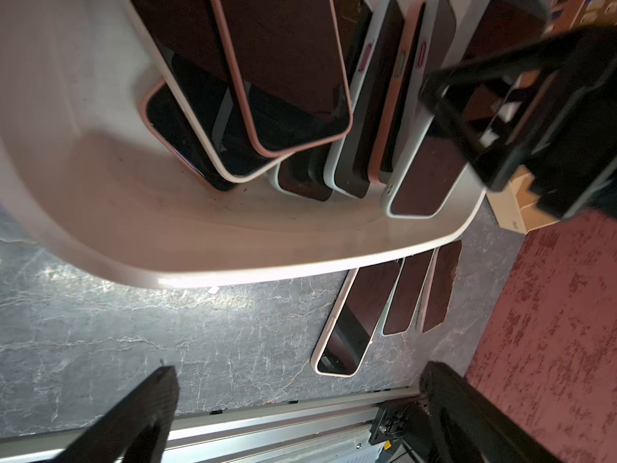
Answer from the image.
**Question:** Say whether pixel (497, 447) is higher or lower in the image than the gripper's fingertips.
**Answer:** Pixel (497, 447) is lower in the image.

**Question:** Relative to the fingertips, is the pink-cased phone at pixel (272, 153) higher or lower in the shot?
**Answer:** In the shot, the pink-cased phone at pixel (272, 153) appears higher than the fingertips.

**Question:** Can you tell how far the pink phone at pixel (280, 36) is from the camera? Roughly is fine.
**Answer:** About 0.15 metres from the camera.

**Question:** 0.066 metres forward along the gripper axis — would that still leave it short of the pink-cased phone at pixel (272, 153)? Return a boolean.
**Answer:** True

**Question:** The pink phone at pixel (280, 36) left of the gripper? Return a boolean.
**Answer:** True

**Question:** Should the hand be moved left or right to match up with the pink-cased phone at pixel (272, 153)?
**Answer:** My answer: left.

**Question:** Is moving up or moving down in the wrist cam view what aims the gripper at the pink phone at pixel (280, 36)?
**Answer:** Nudge it up.

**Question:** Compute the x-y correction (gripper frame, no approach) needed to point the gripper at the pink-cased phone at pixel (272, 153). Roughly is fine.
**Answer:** Move 0.02 metres left and 0.05 metres up.

